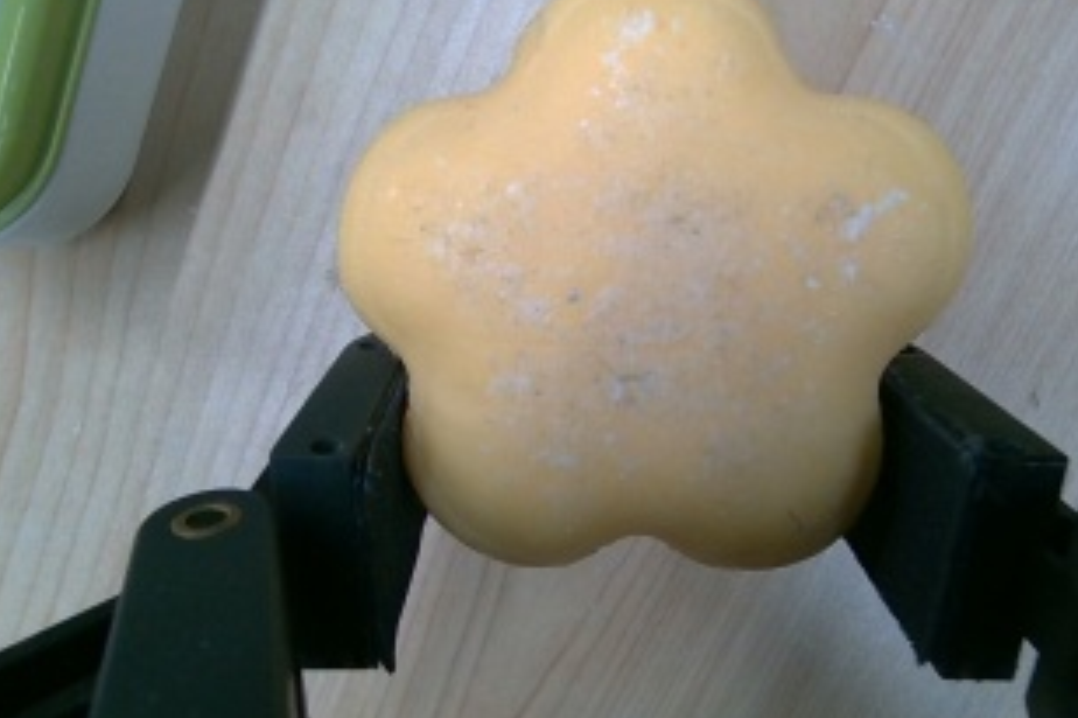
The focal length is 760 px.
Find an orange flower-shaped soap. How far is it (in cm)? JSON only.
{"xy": [656, 246], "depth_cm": 6.4}
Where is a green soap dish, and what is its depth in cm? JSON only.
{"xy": [5, 127], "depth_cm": 10.2}
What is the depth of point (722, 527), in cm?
7.0
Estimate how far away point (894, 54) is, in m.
0.125
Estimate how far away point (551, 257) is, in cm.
6.5
